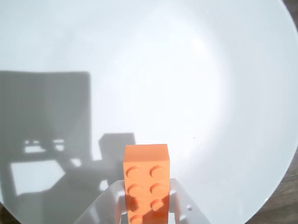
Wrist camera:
Q1. From where this photo was taken, how far away is the large white plate at (146, 54)? Round it.
A1. Around 0.12 m.

Q2. How far into the scene is the spot at (239, 54), counting from the camera? Round it.
A2. Around 0.11 m.

Q3. Where along the depth axis is the spot at (133, 139), counting from the camera? Round it.
A3. Around 0.12 m.

Q4. I'd like the distance from the camera to the spot at (111, 5). Round it.
A4. Around 0.11 m.

Q5. What is the depth value of the spot at (143, 63)? Round it.
A5. Around 0.12 m.

